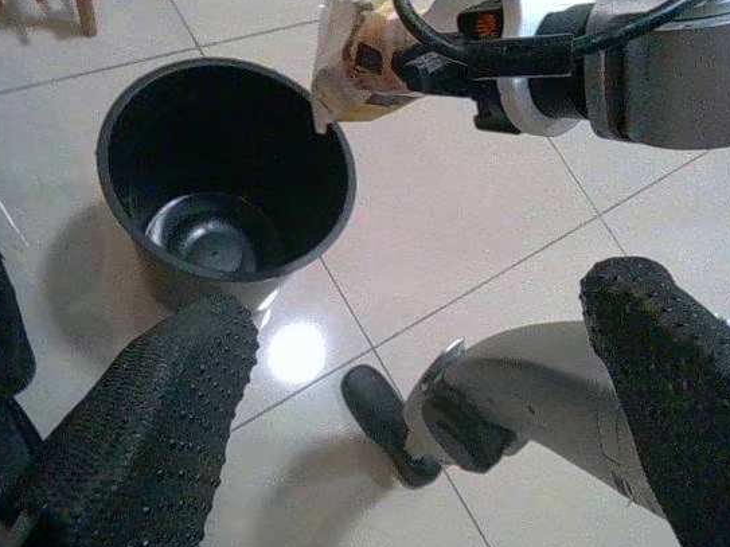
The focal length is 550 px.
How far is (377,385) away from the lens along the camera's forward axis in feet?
2.44

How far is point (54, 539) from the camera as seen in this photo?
0.187 ft

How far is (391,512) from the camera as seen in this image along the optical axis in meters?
0.72

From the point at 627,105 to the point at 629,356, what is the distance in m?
0.15

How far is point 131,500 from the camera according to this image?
62 mm

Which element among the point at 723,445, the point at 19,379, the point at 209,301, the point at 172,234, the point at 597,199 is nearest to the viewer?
the point at 723,445

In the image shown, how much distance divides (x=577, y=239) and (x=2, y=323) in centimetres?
88.2

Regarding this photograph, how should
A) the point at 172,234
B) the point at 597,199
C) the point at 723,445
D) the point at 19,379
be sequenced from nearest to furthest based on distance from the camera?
the point at 723,445, the point at 19,379, the point at 172,234, the point at 597,199

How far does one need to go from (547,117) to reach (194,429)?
0.687 ft

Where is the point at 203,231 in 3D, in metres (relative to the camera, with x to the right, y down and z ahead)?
(-0.221, -0.057, 0.756)

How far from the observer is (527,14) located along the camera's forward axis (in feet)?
0.70

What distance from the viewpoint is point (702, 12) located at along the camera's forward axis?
0.17 m

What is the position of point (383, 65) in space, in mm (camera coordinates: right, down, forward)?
(11, -123, 323)

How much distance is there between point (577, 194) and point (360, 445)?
0.63m

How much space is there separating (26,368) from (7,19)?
48.5 cm

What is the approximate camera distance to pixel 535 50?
0.568 ft

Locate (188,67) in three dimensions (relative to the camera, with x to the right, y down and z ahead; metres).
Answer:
(-0.174, -0.204, 0.544)

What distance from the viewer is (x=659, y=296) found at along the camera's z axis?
8.2cm

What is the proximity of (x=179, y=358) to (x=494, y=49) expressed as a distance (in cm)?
15.6

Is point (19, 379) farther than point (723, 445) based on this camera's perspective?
Yes

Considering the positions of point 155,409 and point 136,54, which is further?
point 136,54

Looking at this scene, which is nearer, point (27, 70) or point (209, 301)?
point (209, 301)

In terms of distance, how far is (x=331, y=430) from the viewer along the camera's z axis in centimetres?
73.3
